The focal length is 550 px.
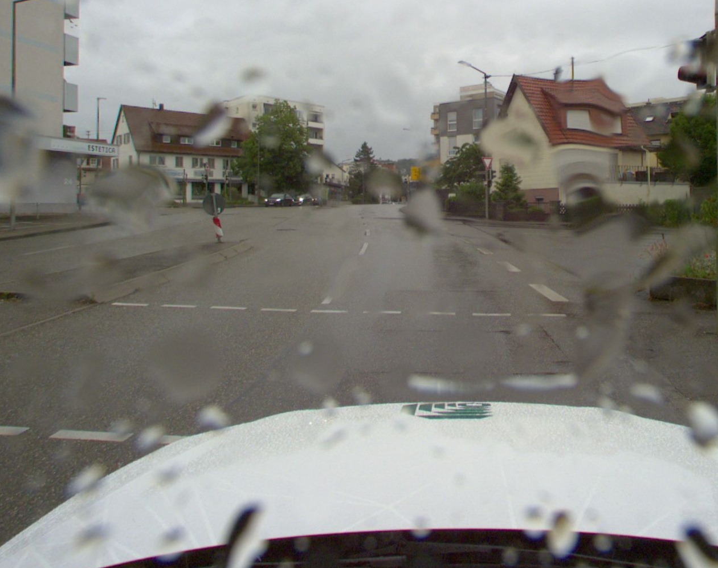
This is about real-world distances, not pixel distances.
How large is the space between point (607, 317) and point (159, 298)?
6.20m

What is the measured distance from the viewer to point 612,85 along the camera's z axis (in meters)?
35.4

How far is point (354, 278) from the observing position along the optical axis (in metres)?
10.2

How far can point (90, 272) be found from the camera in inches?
406

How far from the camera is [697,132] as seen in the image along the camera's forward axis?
35.1 meters

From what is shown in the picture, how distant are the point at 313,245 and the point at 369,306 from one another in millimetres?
8552

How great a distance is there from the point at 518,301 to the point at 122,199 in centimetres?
6821

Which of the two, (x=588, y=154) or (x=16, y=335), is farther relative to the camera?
(x=588, y=154)

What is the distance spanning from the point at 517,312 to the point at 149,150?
7313 centimetres

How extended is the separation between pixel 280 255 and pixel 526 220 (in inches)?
742

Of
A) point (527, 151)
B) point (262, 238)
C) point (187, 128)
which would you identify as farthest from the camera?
point (187, 128)

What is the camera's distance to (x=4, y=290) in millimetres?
8515

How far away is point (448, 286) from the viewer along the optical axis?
9.05 metres

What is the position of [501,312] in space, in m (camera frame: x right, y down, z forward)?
(1.86, 0.36, 7.03)

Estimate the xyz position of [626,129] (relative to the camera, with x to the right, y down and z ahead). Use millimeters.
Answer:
(17259, -9632, 32540)

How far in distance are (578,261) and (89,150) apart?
30115 mm

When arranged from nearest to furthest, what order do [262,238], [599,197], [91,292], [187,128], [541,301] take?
[541,301]
[91,292]
[262,238]
[599,197]
[187,128]

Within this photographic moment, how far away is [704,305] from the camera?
245 inches

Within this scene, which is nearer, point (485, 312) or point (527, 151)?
point (485, 312)

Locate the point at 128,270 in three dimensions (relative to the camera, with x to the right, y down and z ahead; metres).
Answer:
(-3.89, -0.30, 10.36)

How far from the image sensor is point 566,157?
30.5 m

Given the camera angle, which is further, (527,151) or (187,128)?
(187,128)

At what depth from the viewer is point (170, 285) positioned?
31.7 feet
